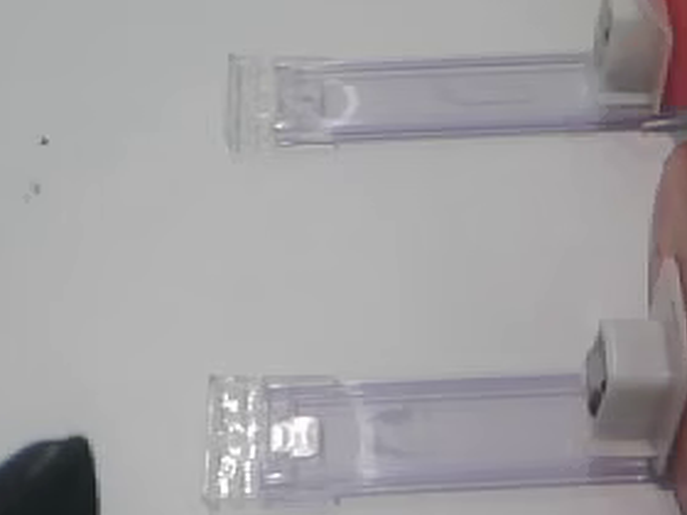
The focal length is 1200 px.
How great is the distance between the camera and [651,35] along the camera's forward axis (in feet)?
1.220

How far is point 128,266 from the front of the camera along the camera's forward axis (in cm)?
38.3

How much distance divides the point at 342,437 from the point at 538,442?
0.056 meters

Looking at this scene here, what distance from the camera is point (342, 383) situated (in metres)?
0.354

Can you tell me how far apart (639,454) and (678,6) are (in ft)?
0.451

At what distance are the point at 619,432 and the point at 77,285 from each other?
17.1 centimetres

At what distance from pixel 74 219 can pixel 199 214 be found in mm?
40

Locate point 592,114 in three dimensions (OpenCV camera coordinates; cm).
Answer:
(8.5, -4.9, 40.4)

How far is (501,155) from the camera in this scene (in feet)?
1.304

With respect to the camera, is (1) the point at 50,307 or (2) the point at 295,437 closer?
(2) the point at 295,437

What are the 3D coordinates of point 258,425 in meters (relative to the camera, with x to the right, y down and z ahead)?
(-0.024, 0.048, 0.349)

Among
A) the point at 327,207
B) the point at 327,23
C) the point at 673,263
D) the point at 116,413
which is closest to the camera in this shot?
the point at 673,263

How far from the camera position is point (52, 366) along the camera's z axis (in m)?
0.365

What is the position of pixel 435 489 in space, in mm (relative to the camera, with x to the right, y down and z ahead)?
(26, 64, 334)

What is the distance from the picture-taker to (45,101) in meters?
0.424

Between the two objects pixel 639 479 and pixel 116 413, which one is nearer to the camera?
pixel 639 479

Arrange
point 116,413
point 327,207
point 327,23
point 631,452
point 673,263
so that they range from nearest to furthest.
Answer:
point 673,263, point 631,452, point 116,413, point 327,207, point 327,23

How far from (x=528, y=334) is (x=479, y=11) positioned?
5.41 inches

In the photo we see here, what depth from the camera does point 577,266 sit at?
1.217 ft

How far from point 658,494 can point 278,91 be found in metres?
0.188

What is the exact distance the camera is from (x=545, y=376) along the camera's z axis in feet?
1.147

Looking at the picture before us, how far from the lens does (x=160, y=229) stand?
1.279 ft

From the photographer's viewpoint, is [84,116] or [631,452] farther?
[84,116]
